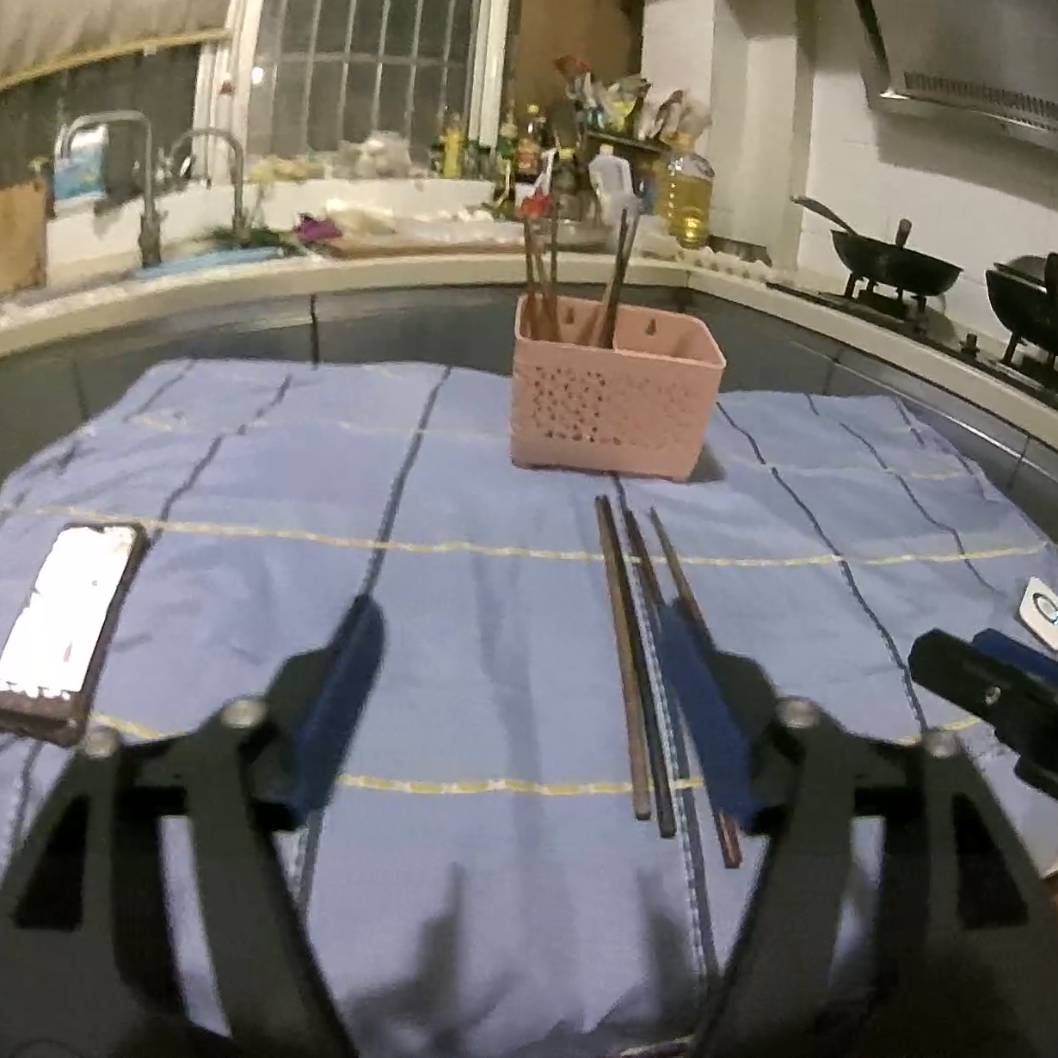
Distance, the blue cloth located at (485, 893) to the phone located at (93, 598)? (in m)
About 0.262 metres
Identify the one closer to the camera: the phone or the blue cloth.
The blue cloth
With the gripper opened to 0.06 metres, will the pink perforated utensil basket fit between the fingers? Answer yes or no.
No
